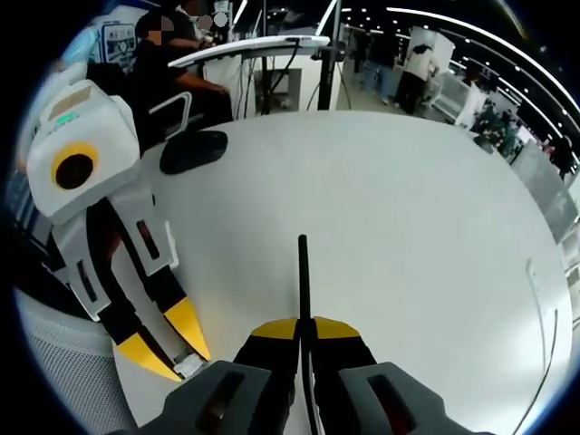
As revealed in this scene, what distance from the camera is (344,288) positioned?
14.1 cm

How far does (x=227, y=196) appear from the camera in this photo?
0.187 metres

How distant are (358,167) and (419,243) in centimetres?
11.8

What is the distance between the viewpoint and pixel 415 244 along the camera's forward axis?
0.545 ft

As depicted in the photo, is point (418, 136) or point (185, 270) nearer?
point (185, 270)

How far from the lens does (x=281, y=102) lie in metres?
1.726

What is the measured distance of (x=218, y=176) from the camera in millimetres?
204

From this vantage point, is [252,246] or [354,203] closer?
[252,246]

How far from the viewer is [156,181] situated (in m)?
0.198

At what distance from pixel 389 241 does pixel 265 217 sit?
0.119 m

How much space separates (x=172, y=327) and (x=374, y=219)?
194mm

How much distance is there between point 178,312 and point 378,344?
14.0 centimetres

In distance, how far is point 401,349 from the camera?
0.365 ft

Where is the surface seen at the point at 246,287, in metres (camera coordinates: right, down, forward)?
(-0.039, 0.047, 0.137)

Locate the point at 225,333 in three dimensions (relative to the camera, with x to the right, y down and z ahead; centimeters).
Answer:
(-5.3, 7.7, 11.6)

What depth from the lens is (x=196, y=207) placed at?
0.582 ft

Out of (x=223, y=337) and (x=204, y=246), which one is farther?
(x=204, y=246)

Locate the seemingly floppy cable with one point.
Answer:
[303, 273]
